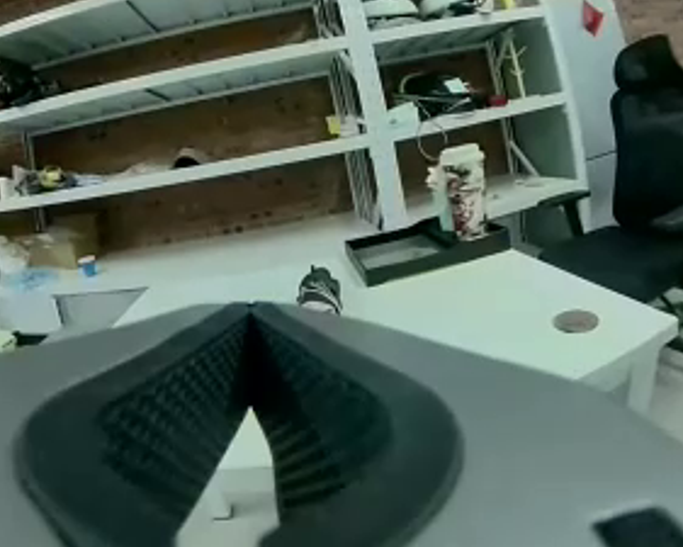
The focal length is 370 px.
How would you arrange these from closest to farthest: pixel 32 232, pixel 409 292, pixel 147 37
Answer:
pixel 409 292, pixel 147 37, pixel 32 232

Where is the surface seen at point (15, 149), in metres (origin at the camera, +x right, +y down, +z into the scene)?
(-2.041, -0.620, 1.667)

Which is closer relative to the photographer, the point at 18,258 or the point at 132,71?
the point at 18,258

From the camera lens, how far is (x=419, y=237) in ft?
3.030

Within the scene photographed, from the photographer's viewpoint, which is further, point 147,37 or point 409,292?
point 147,37

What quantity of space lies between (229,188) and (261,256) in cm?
61.2

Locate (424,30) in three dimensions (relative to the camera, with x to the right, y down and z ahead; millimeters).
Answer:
(398, -977, 1326)

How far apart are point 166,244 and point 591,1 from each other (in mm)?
2743

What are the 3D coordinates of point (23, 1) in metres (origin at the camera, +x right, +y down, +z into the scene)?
(-2.085, -1.625, 1.354)

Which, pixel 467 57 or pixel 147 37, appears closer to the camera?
pixel 147 37

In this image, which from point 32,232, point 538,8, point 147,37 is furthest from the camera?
point 32,232

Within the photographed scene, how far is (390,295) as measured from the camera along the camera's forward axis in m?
0.691

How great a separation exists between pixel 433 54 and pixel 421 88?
20.91 inches

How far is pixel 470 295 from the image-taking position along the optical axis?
2.066ft

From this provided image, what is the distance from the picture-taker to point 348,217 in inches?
79.60

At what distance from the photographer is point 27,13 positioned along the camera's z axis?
1.397 m

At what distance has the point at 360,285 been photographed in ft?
2.451

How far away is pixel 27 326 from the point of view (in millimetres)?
2018

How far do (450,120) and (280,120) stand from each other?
966 millimetres

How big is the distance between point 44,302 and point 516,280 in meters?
2.515

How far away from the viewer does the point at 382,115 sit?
1.410m

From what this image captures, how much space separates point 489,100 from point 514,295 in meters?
1.202

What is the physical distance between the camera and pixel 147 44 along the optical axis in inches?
63.82
